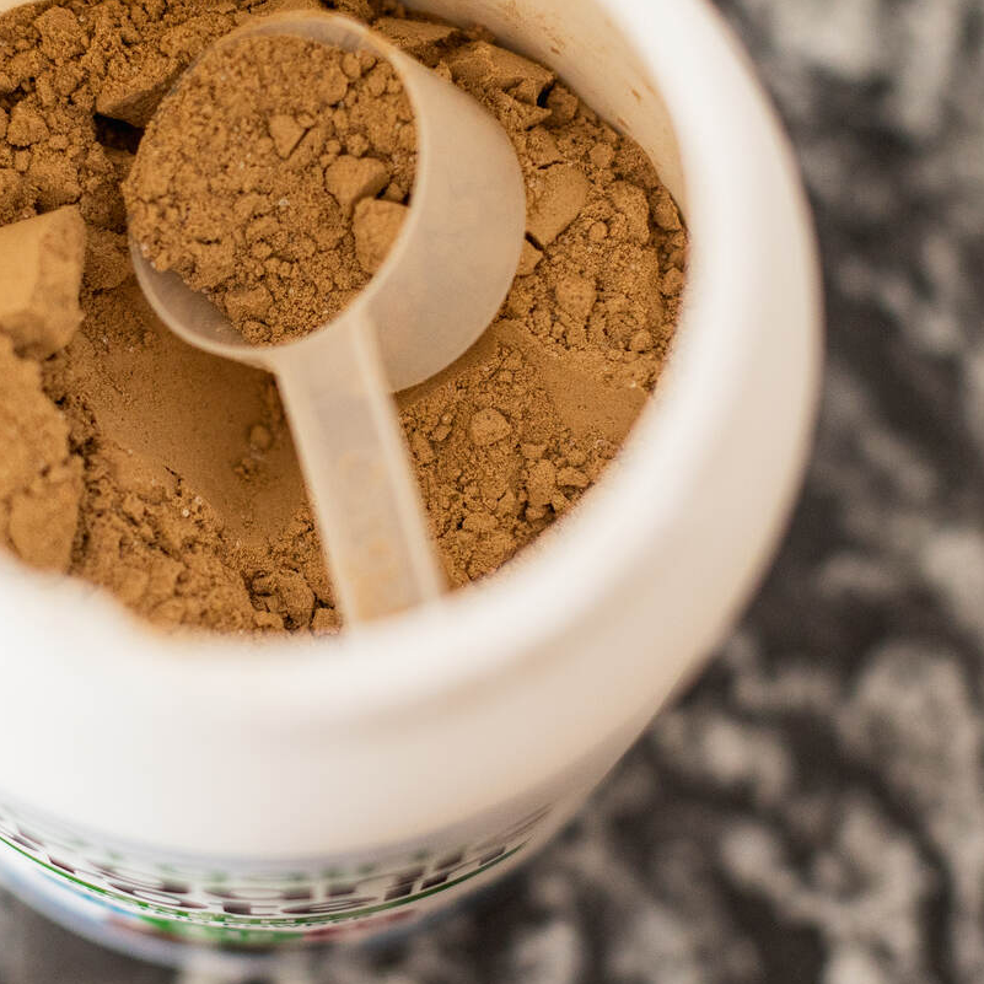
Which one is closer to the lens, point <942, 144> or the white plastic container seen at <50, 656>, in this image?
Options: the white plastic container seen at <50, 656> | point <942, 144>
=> the white plastic container seen at <50, 656>
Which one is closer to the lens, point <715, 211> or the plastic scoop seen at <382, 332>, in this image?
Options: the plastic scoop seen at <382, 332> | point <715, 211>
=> point <715, 211>
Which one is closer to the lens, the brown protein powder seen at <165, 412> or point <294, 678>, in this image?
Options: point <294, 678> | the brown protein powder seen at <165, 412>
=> point <294, 678>
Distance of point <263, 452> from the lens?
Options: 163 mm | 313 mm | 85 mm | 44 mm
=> 313 mm
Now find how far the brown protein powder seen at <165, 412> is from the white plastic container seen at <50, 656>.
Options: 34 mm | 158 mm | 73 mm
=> 73 mm
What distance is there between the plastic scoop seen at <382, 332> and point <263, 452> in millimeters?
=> 26 mm.
